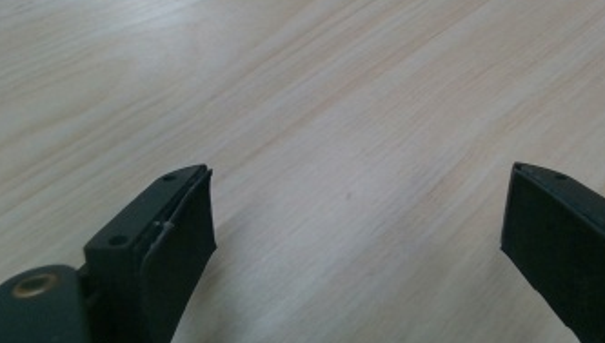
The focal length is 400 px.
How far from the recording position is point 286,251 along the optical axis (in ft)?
0.381

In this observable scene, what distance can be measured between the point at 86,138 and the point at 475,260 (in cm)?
13.0

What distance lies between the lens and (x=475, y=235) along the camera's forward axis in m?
0.121

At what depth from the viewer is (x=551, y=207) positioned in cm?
7.8

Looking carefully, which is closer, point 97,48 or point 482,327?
point 482,327

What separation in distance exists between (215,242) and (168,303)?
44 mm

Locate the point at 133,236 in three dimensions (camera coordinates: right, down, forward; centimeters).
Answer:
(-2.8, 1.1, 6.7)

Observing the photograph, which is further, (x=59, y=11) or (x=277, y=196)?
(x=59, y=11)

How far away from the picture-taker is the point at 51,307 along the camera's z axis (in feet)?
0.191

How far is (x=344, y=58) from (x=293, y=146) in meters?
0.044

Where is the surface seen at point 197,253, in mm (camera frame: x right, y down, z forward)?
(-23, 18, 88)

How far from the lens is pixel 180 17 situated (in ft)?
0.516

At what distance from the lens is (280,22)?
0.522 ft

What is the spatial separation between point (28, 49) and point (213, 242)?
10.9cm

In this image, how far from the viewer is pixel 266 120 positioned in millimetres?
138

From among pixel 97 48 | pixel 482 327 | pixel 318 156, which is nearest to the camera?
pixel 482 327

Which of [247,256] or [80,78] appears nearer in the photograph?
[247,256]

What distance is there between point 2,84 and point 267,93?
0.095 m

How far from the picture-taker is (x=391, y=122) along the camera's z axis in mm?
139

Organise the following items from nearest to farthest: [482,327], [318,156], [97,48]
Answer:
[482,327] → [318,156] → [97,48]

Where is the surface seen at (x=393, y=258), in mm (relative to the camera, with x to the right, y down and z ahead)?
(27, 26, 117)

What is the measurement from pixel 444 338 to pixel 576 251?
0.162ft

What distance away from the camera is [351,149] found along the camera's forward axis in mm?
133
